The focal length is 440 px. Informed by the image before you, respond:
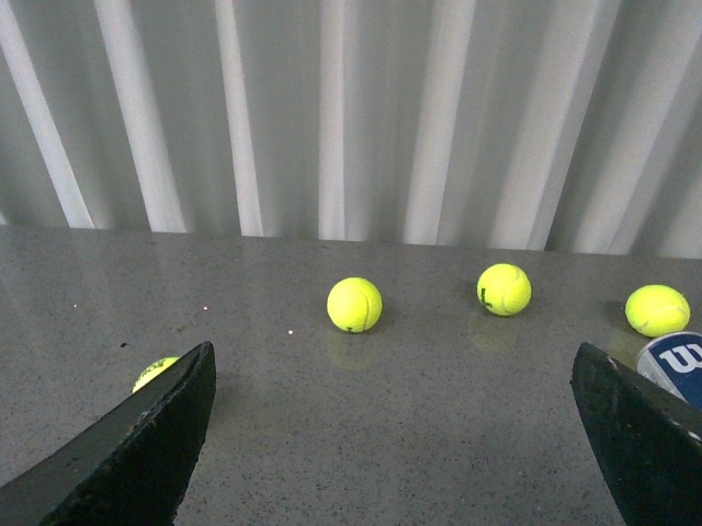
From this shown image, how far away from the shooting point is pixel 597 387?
0.090 m

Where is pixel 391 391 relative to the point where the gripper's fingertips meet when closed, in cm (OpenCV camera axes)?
(3.4, 10.8, 36.2)

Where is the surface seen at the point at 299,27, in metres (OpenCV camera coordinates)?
(-0.069, -0.332, 0.597)

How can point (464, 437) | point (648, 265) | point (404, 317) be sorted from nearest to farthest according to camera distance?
point (464, 437), point (404, 317), point (648, 265)

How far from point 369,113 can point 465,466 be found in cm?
48.8

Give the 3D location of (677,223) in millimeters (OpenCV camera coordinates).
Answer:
(542, -77, 718)

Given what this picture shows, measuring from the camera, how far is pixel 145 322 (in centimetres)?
54.2

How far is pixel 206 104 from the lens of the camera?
2.166 feet

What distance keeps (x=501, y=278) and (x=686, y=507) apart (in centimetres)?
51.4

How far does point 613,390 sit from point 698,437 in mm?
17

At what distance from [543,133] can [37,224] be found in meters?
0.873

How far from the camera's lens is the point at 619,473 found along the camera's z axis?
84 millimetres

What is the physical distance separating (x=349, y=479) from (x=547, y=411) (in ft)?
0.728

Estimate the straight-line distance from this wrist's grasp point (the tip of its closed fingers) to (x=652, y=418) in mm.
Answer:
51

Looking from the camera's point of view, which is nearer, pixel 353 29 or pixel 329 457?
pixel 329 457

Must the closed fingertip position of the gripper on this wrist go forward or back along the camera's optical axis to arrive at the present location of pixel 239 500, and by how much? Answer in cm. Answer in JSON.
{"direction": "forward", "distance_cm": 25.1}

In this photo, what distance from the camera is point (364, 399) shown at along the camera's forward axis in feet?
1.486

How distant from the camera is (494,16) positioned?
0.580 metres

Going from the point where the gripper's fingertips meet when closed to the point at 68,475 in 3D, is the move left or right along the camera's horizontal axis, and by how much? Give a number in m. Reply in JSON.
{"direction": "left", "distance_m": 0.049}

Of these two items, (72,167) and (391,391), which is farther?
(72,167)

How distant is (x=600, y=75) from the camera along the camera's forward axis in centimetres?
62.7

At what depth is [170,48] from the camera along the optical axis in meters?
0.613

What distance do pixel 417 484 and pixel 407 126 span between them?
49.7 cm

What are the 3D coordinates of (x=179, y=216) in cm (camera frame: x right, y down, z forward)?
(-29.7, -9.2, 75.8)

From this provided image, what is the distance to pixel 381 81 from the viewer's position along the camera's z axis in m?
0.628

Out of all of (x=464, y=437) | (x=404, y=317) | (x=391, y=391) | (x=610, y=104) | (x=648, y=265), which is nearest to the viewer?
(x=464, y=437)
